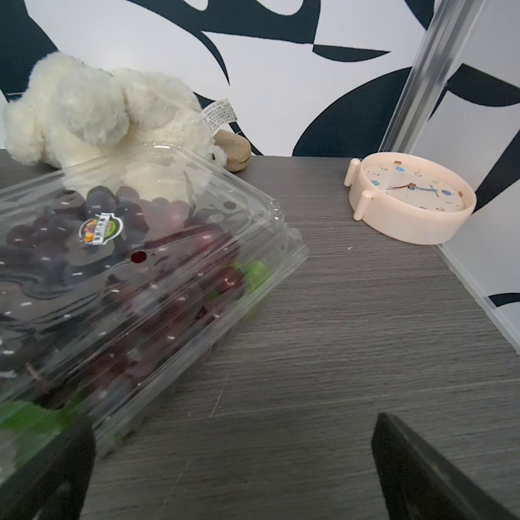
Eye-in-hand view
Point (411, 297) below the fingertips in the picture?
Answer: No
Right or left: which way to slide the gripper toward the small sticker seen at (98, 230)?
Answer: Left
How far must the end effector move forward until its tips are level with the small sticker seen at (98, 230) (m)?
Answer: 0.089 m
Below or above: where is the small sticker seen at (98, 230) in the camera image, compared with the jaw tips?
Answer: Above
